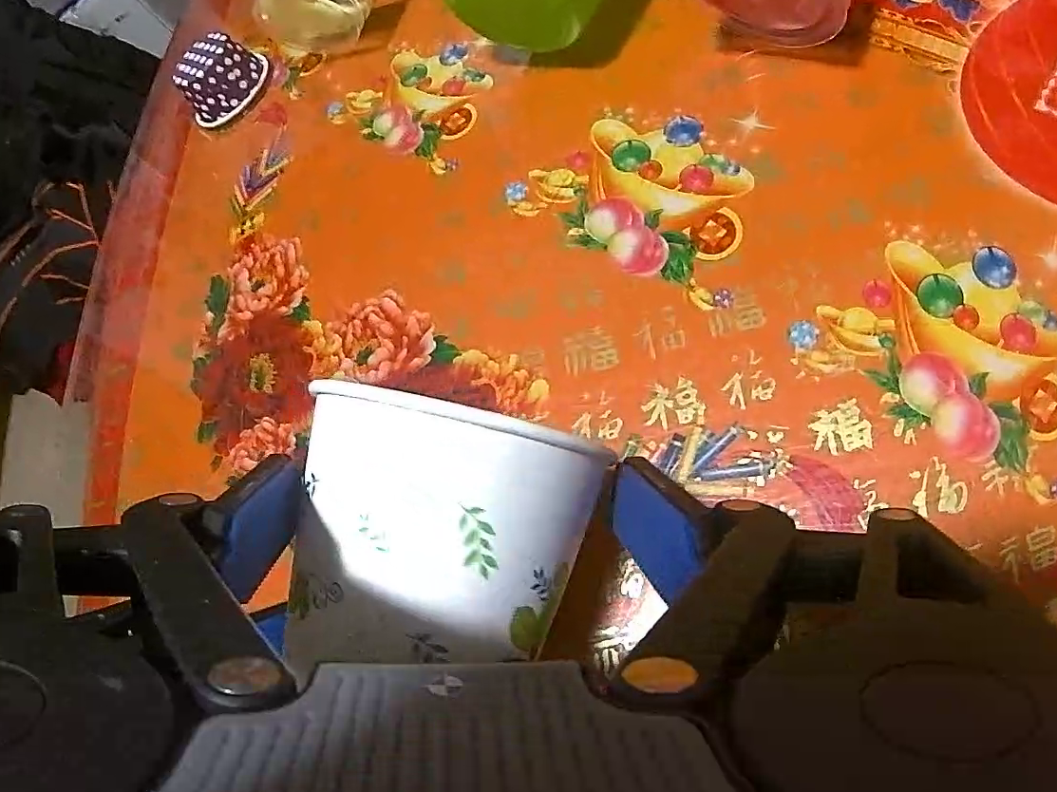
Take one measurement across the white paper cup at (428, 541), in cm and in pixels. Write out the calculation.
Physical size ≈ 4.9 cm
Endpoints: (298, 528), (575, 556)
Size in pixels = √((575 − 298)² + (556 − 528)²) = 278 px
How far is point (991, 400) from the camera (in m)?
0.134
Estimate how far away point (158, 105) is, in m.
0.398
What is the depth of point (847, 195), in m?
0.176
